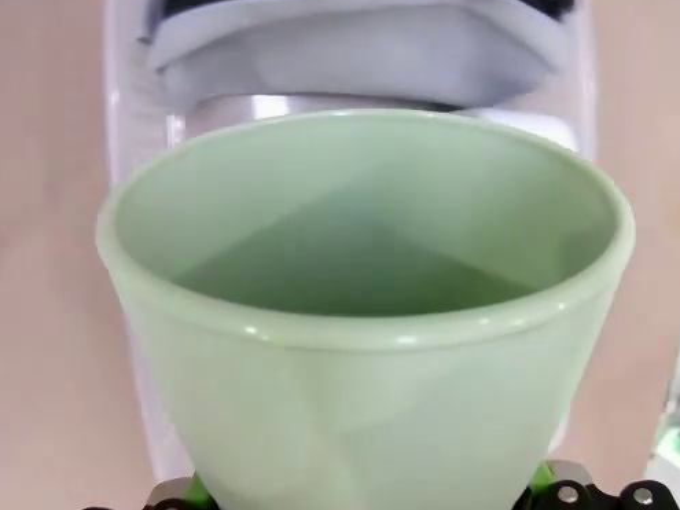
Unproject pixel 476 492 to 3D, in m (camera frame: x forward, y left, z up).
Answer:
(0.074, -0.023, -0.039)

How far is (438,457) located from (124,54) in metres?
0.256

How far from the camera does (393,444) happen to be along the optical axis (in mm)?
62

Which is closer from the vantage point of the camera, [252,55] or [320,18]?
[320,18]

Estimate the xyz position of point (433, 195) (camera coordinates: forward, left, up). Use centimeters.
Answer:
(11.8, -2.2, 1.4)

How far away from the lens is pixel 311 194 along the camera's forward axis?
0.120 meters

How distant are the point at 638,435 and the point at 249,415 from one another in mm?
414

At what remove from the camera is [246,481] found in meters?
0.075

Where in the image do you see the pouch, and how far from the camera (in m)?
(356, 36), 0.198 m

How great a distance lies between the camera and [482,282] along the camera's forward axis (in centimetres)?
11.6

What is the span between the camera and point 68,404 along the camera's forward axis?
27.3cm

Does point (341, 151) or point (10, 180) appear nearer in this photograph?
point (341, 151)

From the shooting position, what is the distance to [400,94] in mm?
243

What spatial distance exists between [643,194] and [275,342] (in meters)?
0.337

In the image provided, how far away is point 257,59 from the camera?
0.692 feet

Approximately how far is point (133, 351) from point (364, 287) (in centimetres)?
19.9

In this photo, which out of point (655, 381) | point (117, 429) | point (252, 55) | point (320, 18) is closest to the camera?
point (320, 18)

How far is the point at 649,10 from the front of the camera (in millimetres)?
277
